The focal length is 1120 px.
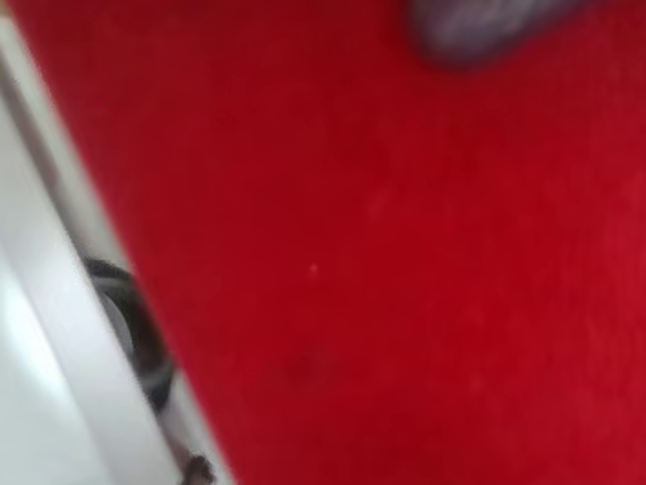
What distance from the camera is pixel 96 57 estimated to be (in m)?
0.410

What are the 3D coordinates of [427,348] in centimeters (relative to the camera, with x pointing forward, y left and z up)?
(39.1, -3.6, -3.7)

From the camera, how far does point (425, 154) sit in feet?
1.291

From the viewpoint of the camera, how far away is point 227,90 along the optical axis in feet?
1.324

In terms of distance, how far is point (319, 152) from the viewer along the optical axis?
0.398m

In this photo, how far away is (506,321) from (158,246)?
12.5cm

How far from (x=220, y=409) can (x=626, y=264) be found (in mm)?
151

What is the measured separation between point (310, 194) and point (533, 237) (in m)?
0.080

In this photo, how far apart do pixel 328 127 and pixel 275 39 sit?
0.118 ft

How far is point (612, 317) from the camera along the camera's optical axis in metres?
0.383

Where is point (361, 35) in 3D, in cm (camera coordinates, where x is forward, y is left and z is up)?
(39.8, -1.4, 7.3)

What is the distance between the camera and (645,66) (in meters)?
0.385

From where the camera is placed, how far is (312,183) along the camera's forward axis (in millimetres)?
398

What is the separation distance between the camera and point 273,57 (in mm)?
402

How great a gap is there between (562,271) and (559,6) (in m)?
0.090

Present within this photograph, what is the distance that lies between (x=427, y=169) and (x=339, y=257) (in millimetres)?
44

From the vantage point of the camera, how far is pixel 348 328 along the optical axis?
1.294ft

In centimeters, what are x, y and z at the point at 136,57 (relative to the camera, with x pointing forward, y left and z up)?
(40.8, 6.5, 6.5)
